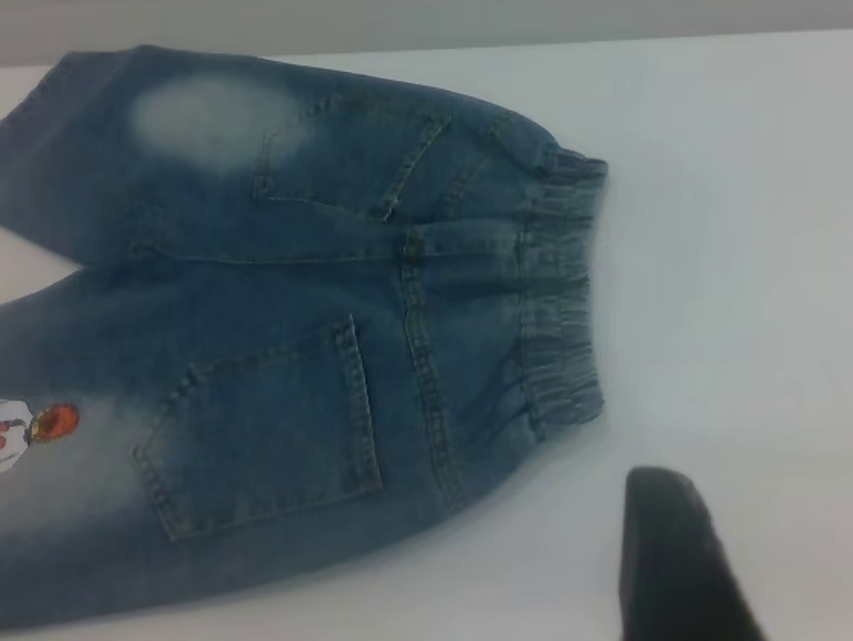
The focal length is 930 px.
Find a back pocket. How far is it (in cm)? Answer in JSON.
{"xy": [260, 435], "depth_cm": 52.5}
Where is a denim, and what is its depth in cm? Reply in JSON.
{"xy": [315, 335], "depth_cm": 56.3}
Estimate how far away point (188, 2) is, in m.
0.826
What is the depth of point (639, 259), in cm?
58.4
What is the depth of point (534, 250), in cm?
58.2
